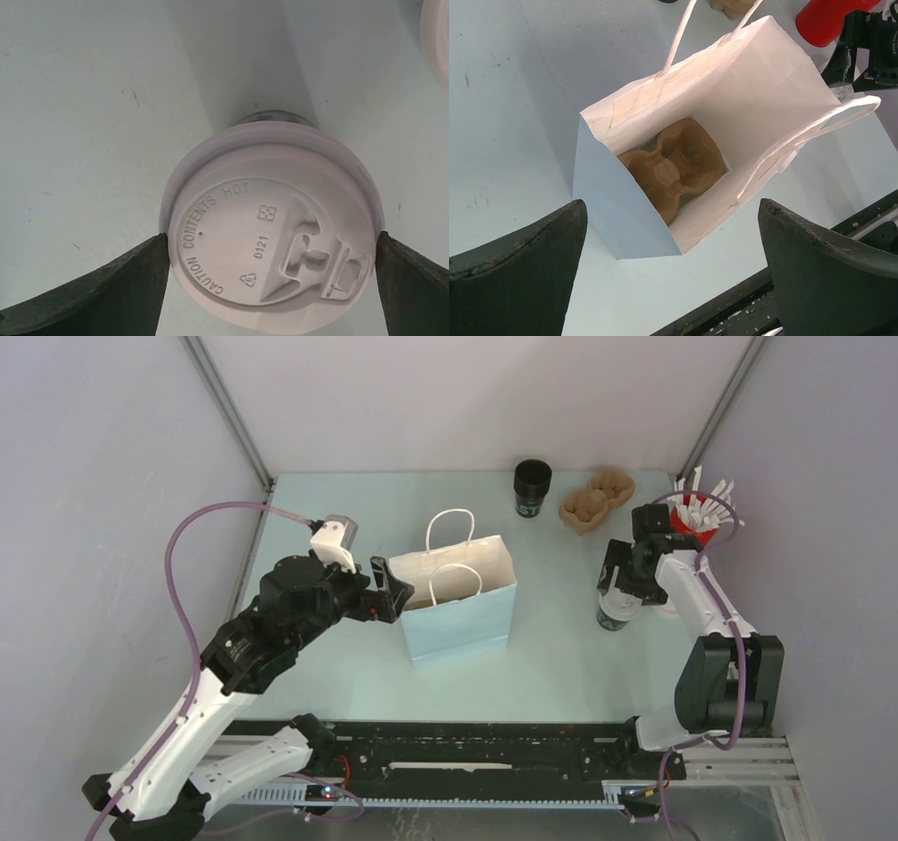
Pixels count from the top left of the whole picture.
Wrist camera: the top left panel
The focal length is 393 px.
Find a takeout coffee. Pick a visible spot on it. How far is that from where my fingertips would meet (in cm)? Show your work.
Where the fingertips would meet: at (271, 243), depth ≈ 14.9 cm
Takeout coffee: at (273, 230), depth ≈ 14.2 cm
Forward = object depth - fingertip depth = 14.2 - 14.9 = -0.7 cm
Right of the fingertips ≈ 0.1 cm
Down from the fingertips ≈ -0.6 cm
Distance = √(forward² + right² + down²) = √((-0.7)² + 0.1² + (-0.6)²) = 0.9 cm
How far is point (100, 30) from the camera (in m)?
0.21
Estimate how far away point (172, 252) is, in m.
0.15
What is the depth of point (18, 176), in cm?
24.9
